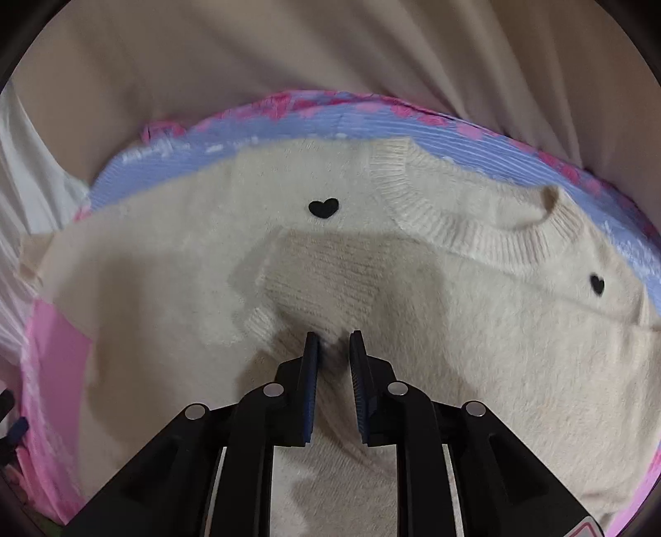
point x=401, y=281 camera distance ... 125 mm.
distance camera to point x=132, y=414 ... 111 mm.
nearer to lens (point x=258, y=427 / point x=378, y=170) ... Point x=258, y=427.
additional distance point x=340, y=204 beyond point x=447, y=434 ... 83 mm.
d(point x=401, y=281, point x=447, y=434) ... 77 mm.
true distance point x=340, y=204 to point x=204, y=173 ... 115 mm.
